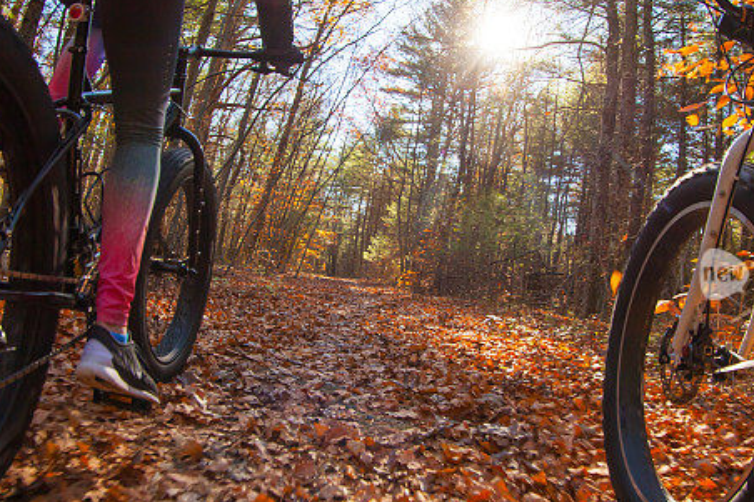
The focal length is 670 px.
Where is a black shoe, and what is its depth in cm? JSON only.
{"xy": [114, 367], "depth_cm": 124.1}
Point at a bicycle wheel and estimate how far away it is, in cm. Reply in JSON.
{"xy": [729, 376], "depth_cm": 138.4}
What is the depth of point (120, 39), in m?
1.299
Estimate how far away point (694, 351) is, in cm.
138.3
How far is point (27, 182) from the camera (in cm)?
117.3
